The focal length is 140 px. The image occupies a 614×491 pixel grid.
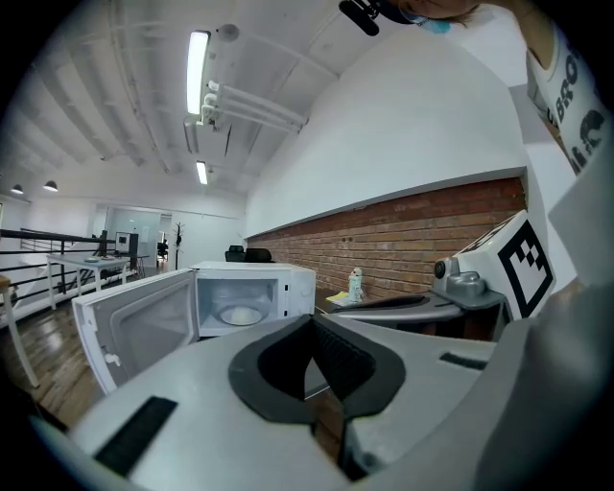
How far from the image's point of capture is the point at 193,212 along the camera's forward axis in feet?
12.698

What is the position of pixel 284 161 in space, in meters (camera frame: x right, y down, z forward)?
(-0.371, -1.329, 2.123)

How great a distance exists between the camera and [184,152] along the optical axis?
104.13 inches

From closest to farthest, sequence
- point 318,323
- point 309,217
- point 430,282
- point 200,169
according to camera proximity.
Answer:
point 318,323 → point 430,282 → point 309,217 → point 200,169

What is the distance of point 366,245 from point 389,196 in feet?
1.223

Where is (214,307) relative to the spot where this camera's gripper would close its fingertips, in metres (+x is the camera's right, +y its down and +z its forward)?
(-0.438, 0.238, 0.462)

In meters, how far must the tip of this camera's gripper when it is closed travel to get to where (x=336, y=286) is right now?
1.162

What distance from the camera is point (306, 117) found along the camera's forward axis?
62.83 inches

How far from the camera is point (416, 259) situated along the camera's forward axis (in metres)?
0.692

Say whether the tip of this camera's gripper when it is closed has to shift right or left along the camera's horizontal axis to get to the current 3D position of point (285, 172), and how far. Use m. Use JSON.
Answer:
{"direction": "left", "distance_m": 0.339}

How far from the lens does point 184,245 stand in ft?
12.181

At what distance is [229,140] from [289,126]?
1.540m

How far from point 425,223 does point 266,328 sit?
0.900 metres

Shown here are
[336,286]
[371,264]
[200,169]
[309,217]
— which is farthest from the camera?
[200,169]

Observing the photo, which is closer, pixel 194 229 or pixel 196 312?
pixel 196 312

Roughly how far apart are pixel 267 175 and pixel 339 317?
10.854 ft

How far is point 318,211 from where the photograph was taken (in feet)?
4.193

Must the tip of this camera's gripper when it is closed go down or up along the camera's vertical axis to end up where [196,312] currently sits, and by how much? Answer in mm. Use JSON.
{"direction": "down", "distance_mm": 166}

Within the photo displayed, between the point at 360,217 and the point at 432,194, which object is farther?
the point at 360,217

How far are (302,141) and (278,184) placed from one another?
0.774 m

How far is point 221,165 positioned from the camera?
9.624ft

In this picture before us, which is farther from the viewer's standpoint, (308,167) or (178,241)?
(178,241)

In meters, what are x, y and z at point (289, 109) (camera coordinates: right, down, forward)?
(-0.235, -1.726, 1.452)

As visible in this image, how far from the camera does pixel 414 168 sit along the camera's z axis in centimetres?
59.5

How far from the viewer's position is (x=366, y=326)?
0.079m

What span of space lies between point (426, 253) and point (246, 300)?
3.256 ft

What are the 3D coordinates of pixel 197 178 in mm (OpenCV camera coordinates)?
(-3616, -2152, 3838)
